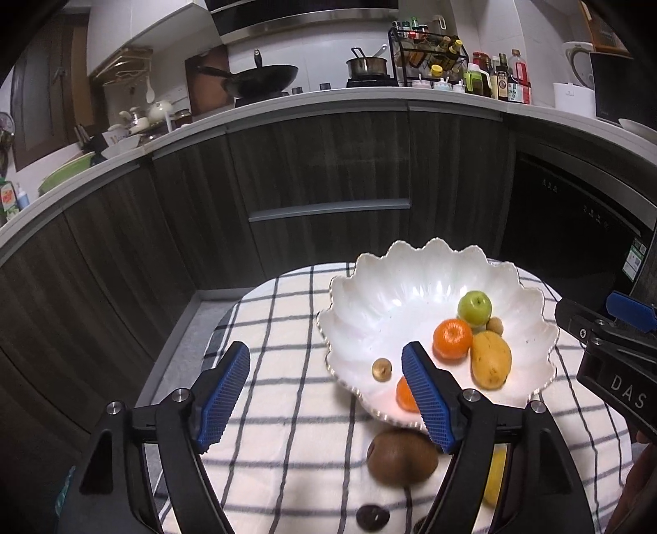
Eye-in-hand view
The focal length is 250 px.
Which one is deeper in the image, the spot at pixel [306, 288] or the spot at pixel [529, 233]? Answer in JSON.
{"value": "spot at pixel [529, 233]"}
the spot at pixel [256, 174] or the spot at pixel [366, 336] nearer to camera
Answer in JSON.
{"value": "spot at pixel [366, 336]"}
what is distance of the spot at pixel [352, 100] to the camera
Answer in m. Answer in JSON.
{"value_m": 0.619}
